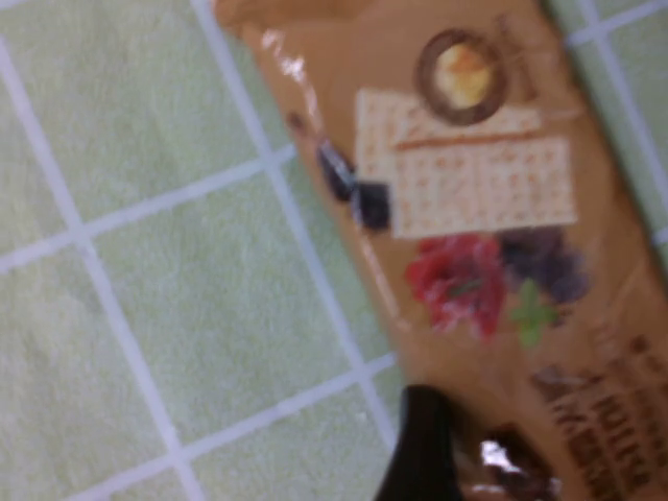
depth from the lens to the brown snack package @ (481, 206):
11.9 cm.
